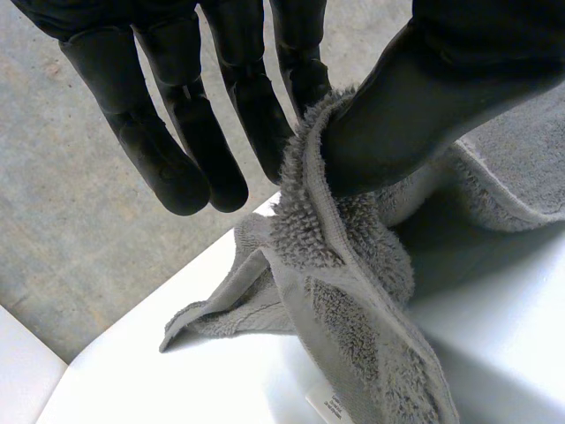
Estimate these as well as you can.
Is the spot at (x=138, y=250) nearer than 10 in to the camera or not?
No.
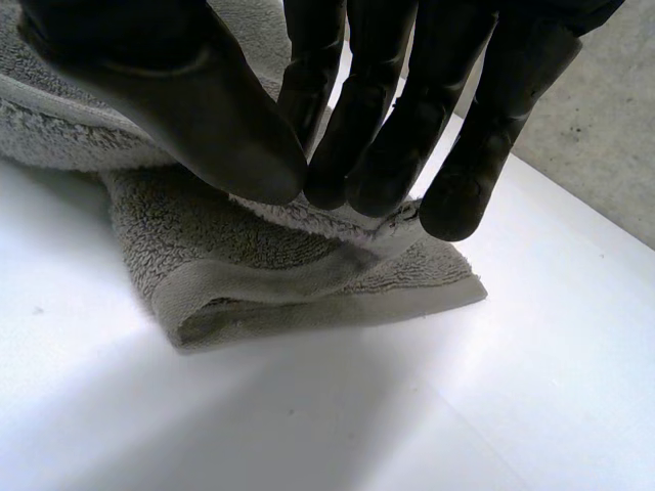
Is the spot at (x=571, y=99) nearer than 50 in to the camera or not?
Yes.
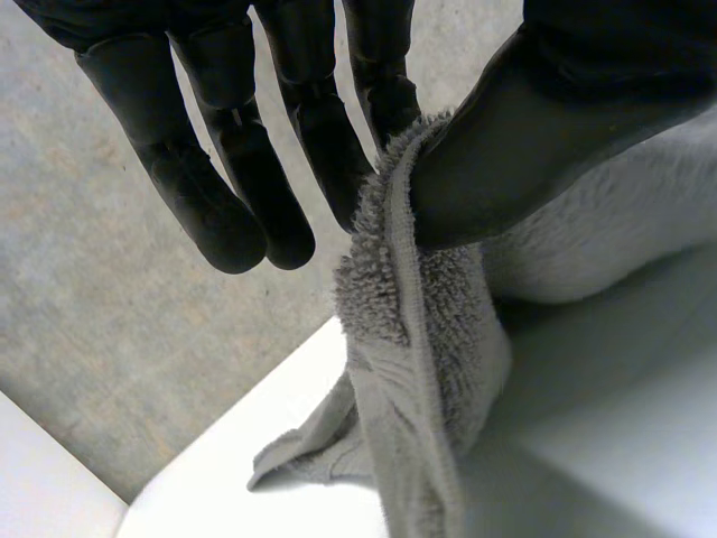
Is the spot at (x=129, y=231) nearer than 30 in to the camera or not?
Yes.
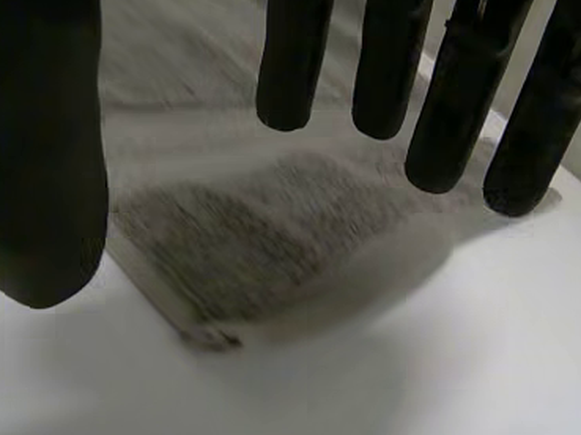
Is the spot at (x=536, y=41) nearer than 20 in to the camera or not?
No.
